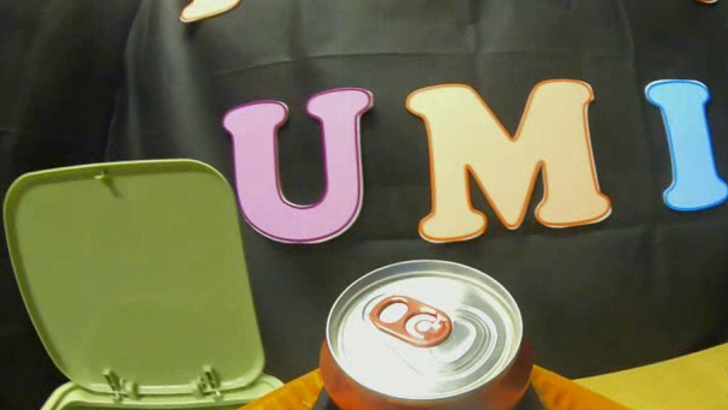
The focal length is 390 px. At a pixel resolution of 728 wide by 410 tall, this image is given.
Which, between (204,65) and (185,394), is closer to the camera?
(185,394)

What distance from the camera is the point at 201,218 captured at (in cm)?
24.5

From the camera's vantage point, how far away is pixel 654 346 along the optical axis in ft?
1.68

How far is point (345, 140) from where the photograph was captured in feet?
2.12

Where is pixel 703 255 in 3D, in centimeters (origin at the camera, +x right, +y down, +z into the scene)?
(60.7, 11.3, 48.1)

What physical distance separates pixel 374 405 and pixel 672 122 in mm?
710

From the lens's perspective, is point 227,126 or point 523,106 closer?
point 523,106

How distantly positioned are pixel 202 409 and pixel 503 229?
0.52m

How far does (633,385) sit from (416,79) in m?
0.72

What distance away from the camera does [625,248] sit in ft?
1.74

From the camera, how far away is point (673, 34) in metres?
0.49

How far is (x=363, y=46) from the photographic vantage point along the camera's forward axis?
643 millimetres

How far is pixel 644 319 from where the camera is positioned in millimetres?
516

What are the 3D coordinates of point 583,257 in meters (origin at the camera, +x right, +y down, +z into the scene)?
(0.362, 0.105, 0.553)

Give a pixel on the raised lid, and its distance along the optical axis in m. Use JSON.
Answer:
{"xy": [131, 271], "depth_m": 0.232}

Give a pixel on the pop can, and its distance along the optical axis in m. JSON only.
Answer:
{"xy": [425, 361], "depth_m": 0.092}

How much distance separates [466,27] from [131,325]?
701 millimetres

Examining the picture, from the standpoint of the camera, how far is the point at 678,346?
1.626ft

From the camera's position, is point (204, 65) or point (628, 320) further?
point (204, 65)
